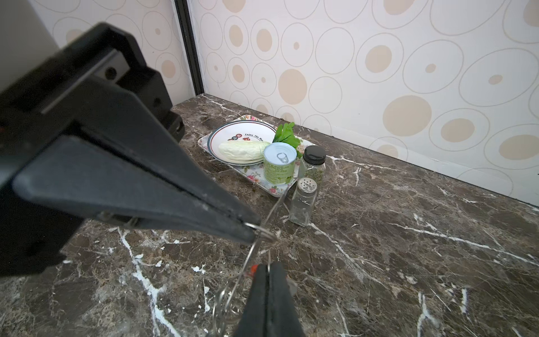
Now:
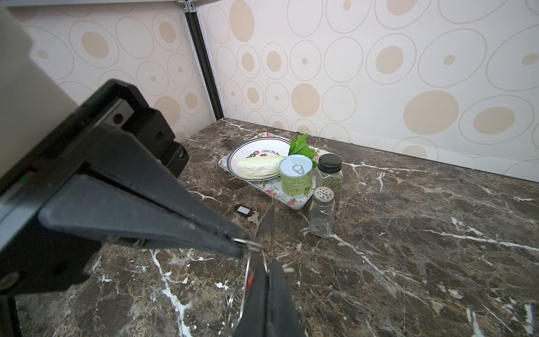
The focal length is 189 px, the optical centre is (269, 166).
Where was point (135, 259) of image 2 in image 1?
[100, 239]
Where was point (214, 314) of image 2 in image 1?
[190, 298]
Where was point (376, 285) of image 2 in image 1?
[347, 271]
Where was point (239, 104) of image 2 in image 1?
[223, 80]
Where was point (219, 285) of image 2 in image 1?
[196, 269]
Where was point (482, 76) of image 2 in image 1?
[455, 88]
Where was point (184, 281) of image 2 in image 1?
[158, 264]
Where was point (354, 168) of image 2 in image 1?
[334, 161]
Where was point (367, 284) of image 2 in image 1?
[339, 270]
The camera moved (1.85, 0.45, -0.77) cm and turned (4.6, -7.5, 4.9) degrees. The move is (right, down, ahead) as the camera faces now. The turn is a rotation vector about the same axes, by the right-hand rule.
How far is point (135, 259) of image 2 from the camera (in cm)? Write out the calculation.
Match in image 1: (100, 239)
Lens distortion: small, but non-square pixels can throw off triangulation
Depth: about 36.6 cm
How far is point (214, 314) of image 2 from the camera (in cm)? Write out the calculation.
Match in image 1: (190, 298)
Lens distortion: small, but non-square pixels can throw off triangulation
Depth: about 27.9 cm
